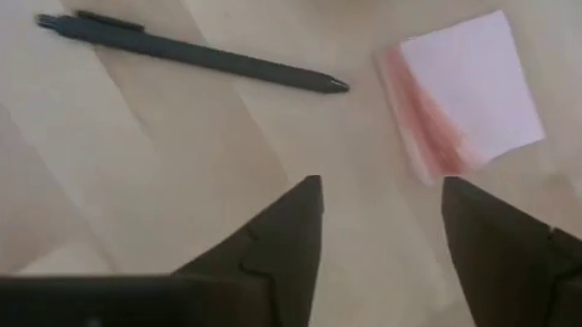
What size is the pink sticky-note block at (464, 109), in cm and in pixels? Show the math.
Physical span ≈ 7.7 cm
Opposite edges: (438, 31), (483, 166)
Span in the image = √((483 − 438)² + (166 − 31)²) = 142 px
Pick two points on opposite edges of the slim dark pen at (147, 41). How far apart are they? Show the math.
Physical span ≈ 14.2 cm
Opposite edges: (37, 14), (347, 92)
Span in the image = √((347 − 37)² + (92 − 14)²) = 320 px
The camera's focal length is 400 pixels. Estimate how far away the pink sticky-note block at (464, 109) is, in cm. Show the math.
Depth = focal length × physical span / span in the image = 400 × 7.7 / 142 = 21.7 cm
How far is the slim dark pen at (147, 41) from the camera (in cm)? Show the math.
Depth = focal length × physical span / span in the image = 400 × 14.2 / 320 = 17.8 cm
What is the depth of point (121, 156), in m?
0.182
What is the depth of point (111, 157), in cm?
18.1
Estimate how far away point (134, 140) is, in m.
0.183
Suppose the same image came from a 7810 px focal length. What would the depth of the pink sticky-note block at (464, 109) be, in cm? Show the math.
Depth = focal length × physical span / span in the image = 7810 × 7.7 / 142 = 423.5 cm
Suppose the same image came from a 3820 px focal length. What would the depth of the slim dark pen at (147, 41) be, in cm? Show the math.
Depth = focal length × physical span / span in the image = 3820 × 14.2 / 320 = 169.5 cm
